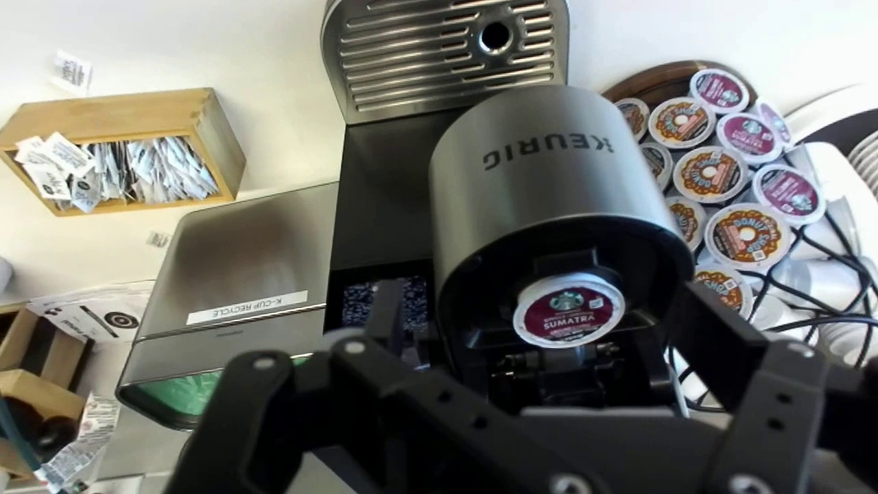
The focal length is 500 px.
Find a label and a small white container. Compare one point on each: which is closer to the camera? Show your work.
Label: at (272, 302), depth ≈ 46.5 cm
Small white container: at (571, 304), depth ≈ 22.3 cm
Compare the depths: 22.3 < 46.5
Closer to the camera: small white container
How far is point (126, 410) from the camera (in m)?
0.695
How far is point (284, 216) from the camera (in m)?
0.545
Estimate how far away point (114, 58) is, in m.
0.438
